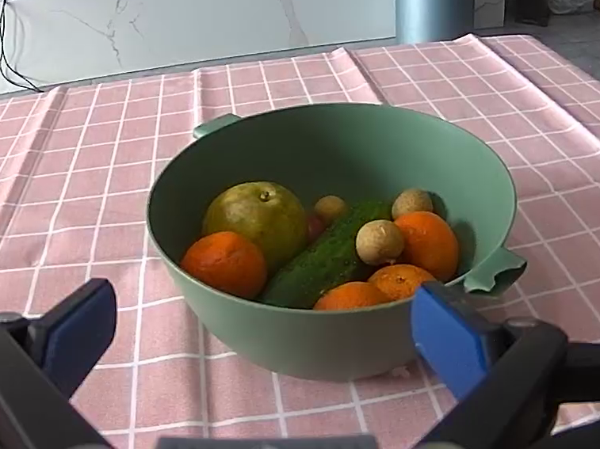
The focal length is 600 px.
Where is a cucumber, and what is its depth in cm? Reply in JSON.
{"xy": [330, 263], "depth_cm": 31.7}
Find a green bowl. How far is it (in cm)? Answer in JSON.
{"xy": [356, 152], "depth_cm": 39.8}
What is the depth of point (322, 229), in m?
0.374
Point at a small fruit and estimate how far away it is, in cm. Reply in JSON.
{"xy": [228, 263], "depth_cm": 28.5}
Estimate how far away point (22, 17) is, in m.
1.712
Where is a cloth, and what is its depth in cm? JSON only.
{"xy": [8, 202], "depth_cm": 47.3}
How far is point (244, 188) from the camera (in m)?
0.335
